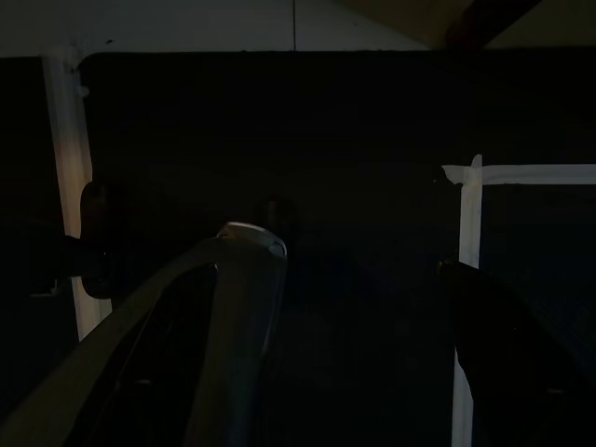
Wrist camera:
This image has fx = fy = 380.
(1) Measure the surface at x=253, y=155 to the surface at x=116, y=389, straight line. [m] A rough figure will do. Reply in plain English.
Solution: The vector from the surface at x=253, y=155 to the surface at x=116, y=389 has a length of 0.55 meters.
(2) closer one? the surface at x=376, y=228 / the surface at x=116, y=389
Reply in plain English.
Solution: The nearer to the camera, of the surface at x=376, y=228 and the surface at x=116, y=389, is the surface at x=116, y=389.
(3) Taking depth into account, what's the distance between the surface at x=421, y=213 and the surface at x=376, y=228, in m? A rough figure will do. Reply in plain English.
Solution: The 3D distance between the surface at x=421, y=213 and the surface at x=376, y=228 comes to 0.08 meters.
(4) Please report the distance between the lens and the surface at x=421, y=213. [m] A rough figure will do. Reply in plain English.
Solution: From where the picture was taken, the surface at x=421, y=213 is about 0.60 meters away.
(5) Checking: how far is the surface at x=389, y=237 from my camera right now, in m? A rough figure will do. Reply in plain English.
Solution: The z-distance from the camera to the surface at x=389, y=237 is 0.61 meters.
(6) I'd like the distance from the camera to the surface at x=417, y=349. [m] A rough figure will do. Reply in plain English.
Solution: From where the picture was taken, the surface at x=417, y=349 is about 0.63 meters away.
